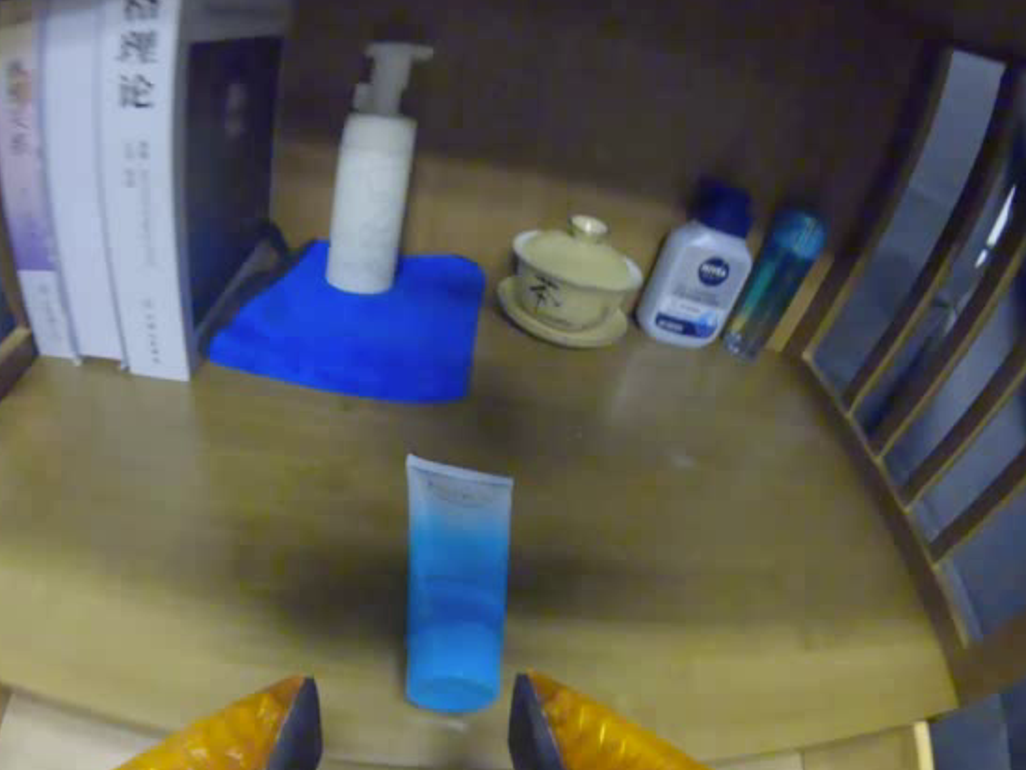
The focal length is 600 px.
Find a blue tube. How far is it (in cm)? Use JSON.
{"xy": [456, 584], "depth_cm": 20.4}
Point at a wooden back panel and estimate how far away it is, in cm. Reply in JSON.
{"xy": [605, 49], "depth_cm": 28.0}
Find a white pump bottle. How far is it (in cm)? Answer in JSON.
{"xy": [372, 172], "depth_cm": 31.3}
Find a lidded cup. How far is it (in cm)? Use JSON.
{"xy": [571, 278], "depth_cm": 33.4}
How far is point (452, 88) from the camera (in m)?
0.310
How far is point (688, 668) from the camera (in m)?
0.213
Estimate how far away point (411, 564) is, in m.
0.220
